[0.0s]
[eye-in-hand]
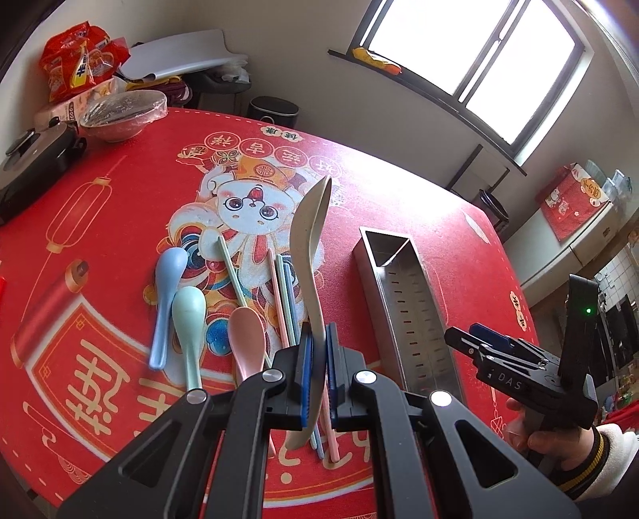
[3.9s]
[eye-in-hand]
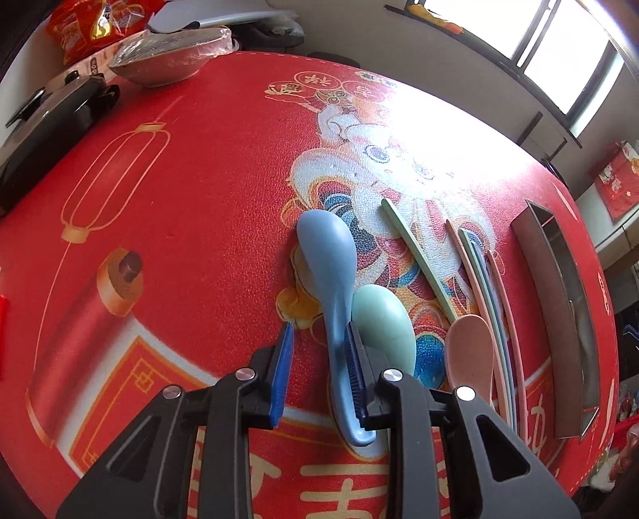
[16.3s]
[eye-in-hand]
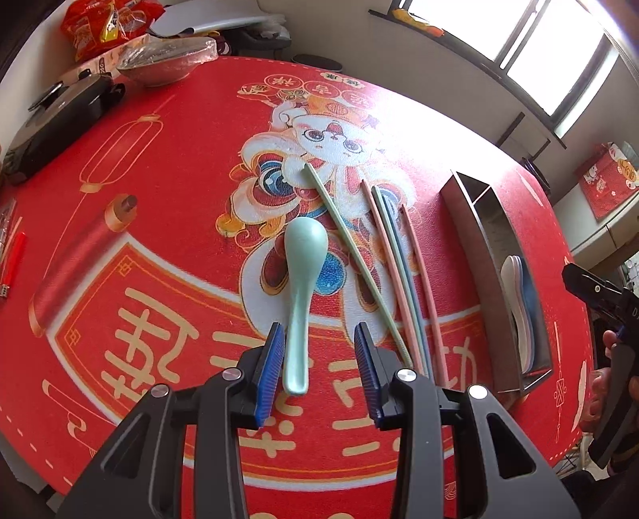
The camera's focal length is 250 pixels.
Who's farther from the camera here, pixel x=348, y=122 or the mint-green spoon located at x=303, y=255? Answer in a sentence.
Pixel x=348, y=122 is more distant.
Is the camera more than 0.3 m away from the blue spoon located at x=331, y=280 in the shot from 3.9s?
no
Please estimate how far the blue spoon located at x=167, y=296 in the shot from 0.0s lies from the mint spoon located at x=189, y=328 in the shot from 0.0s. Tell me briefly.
Close to 0.044 m.
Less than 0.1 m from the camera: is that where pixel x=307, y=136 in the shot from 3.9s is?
no
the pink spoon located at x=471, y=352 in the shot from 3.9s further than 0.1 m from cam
yes
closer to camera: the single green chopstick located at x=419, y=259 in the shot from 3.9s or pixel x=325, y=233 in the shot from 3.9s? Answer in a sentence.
Pixel x=325, y=233 in the shot from 3.9s is closest.
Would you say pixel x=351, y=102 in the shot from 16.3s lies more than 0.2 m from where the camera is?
yes
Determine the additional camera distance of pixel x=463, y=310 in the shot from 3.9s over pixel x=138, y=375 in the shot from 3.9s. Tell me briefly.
Estimated 0.060 m.
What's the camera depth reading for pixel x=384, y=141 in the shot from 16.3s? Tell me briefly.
Looks like 0.324 m.
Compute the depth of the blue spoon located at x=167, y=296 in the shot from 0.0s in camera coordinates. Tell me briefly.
Estimated at 0.217 m.
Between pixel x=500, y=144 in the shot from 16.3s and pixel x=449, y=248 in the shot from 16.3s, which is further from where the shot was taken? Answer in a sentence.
I think pixel x=500, y=144 in the shot from 16.3s.
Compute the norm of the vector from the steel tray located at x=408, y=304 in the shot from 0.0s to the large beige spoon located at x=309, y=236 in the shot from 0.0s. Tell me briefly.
About 0.268 m, straight-line.
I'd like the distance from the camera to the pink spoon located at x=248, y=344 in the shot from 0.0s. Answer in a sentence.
It's about 0.220 m away.
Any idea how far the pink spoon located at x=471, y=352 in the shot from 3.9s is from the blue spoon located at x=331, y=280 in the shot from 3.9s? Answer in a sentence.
I get 0.102 m.
